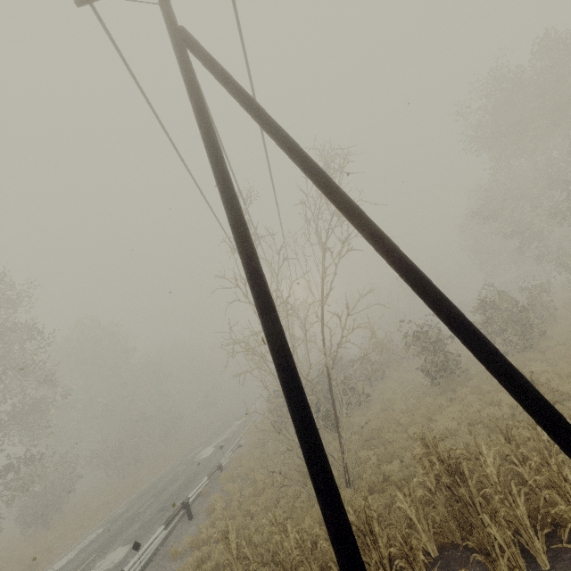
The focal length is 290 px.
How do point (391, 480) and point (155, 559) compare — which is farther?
point (155, 559)

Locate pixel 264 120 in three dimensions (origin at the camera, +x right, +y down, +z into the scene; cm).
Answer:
(-32, -248, 430)

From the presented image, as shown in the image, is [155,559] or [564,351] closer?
[155,559]

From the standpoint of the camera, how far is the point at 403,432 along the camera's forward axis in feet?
41.1

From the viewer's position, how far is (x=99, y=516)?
65.8 feet

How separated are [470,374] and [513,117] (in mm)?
19493

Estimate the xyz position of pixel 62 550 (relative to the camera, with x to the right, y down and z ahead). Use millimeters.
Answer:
(-12487, 14890, 16016)

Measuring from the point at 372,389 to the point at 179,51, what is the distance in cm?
2264

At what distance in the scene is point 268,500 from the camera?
10.7 meters

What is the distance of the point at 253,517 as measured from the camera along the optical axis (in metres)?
10.7

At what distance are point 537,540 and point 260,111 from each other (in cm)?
874

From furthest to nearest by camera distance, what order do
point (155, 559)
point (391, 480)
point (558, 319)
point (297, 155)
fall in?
point (558, 319)
point (155, 559)
point (391, 480)
point (297, 155)

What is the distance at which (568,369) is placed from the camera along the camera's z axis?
10859 millimetres

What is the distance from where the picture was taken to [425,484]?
7328 mm

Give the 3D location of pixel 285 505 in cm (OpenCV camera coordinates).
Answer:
(2, 764, 991)

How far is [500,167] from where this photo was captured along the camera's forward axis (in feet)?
77.3

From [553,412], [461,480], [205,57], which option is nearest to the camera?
[553,412]

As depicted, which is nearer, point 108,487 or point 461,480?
point 461,480

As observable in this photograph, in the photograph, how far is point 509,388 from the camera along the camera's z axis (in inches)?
129

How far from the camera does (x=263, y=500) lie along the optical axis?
11117mm
